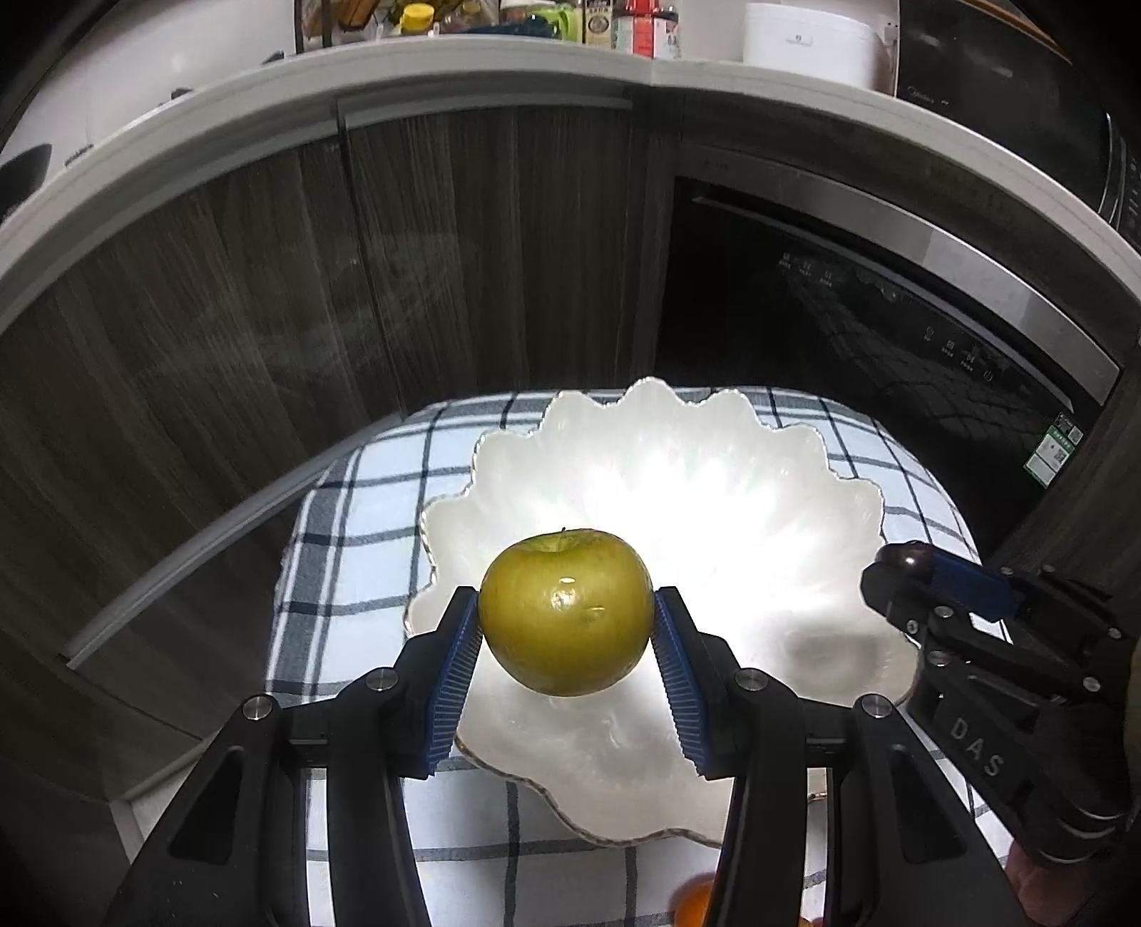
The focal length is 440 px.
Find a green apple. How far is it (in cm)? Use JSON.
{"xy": [566, 611], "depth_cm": 9.6}
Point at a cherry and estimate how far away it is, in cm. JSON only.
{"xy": [911, 558], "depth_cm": 12.6}
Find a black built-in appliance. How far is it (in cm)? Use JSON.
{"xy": [892, 334], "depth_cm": 36.5}
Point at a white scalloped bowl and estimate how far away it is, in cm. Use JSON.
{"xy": [712, 499], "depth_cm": 30.3}
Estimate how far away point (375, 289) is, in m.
0.357
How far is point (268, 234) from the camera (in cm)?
25.2
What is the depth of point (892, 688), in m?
0.163
